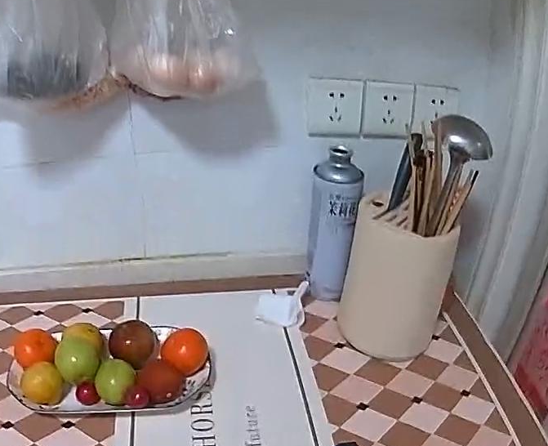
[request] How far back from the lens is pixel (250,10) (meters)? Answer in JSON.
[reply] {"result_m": 0.671}
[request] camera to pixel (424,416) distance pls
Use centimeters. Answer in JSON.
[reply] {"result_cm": 62.4}
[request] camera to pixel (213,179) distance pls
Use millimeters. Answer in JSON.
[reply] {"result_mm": 788}
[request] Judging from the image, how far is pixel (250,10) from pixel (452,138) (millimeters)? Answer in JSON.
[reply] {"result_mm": 319}
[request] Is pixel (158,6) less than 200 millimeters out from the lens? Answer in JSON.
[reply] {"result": false}
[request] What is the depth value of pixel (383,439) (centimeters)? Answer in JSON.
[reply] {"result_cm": 58.5}
